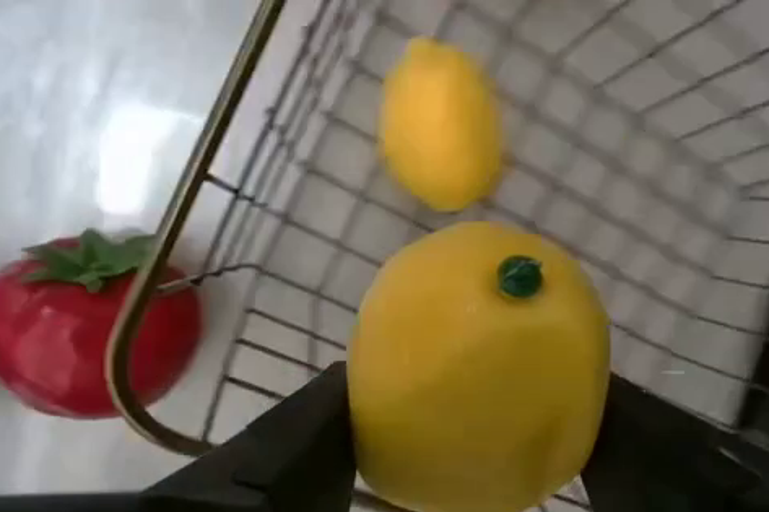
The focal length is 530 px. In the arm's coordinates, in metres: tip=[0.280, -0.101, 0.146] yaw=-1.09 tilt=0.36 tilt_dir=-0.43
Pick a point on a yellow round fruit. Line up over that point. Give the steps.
Yellow round fruit: pixel (477, 373)
Where the gripper would land: (465, 389)
Offset right in the picture: about -0.011 m (measured in the arm's xy plane; from this camera angle, the point appears right of the landing spot)
Offset up in the picture: about 0.012 m
Picture right, in the arm's axes = (cos(yaw), sin(yaw)) = (cos(-1.09), sin(-1.09)) = (0.462, -0.887)
Picture up, in the arm's axes = (-sin(yaw), cos(yaw)) = (0.887, 0.462)
Move = offset right * picture right + offset up * picture up = -0.011 * (0.462, -0.887) + 0.012 * (0.887, 0.462) = (0.006, 0.015) m
New position = tip + move = (0.280, -0.101) + (0.006, 0.015) = (0.286, -0.086) m
Length of the move = sqrt(0.006^2 + 0.015^2) = 0.016 m
Lined up before the move (within 0.02 m)? 0.016 < 0.02, so yes
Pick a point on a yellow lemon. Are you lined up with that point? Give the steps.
Yellow lemon: pixel (441, 124)
Where the gripper would land: (465, 389)
Offset right in the picture: about 0.027 m (measured in the arm's xy plane; from this camera angle, the point appears left of the landing spot)
Offset up in the picture: about 0.072 m
Picture right, in the arm's axes = (cos(yaw), sin(yaw)) = (cos(-1.09), sin(-1.09)) = (0.462, -0.887)
Picture up, in the arm's axes = (-sin(yaw), cos(yaw)) = (0.887, 0.462)
Move = offset right * picture right + offset up * picture up = 0.027 * (0.462, -0.887) + 0.072 * (0.887, 0.462) = (0.076, 0.009) m
New position = tip + move = (0.280, -0.101) + (0.076, 0.009) = (0.356, -0.092) m
Length of the move = sqrt(0.076^2 + 0.009^2) = 0.077 m
Lined up (within 0.02 m)? 0.077 >= 0.02, so no
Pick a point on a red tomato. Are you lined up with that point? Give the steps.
Red tomato: pixel (86, 322)
Where the gripper would land: (465, 389)
Offset right in the picture: about -0.095 m
Offset up in the picture: about 0.004 m
Picture right, in the arm's axes = (cos(yaw), sin(yaw)) = (cos(-1.09), sin(-1.09)) = (0.462, -0.887)
Picture up, in the arm's axes = (-sin(yaw), cos(yaw)) = (0.887, 0.462)
Move = offset right * picture right + offset up * picture up = -0.095 * (0.462, -0.887) + 0.004 * (0.887, 0.462) = (-0.040, 0.086) m
New position = tip + move = (0.280, -0.101) + (-0.040, 0.086) = (0.240, -0.015) m
Length of the move = sqrt((-0.040)^2 + 0.086^2) = 0.095 m
Lined up (within 0.02 m)? 0.095 >= 0.02, so no
